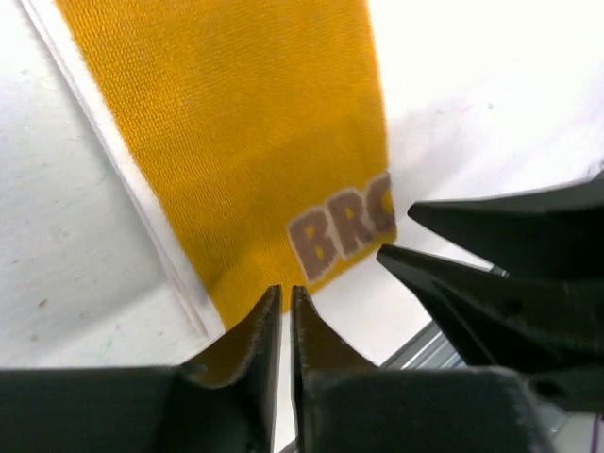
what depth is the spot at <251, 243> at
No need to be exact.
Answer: approximately 17 cm
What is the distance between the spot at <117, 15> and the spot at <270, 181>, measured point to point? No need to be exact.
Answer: approximately 8 cm
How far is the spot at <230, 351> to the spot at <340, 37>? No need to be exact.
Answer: approximately 14 cm
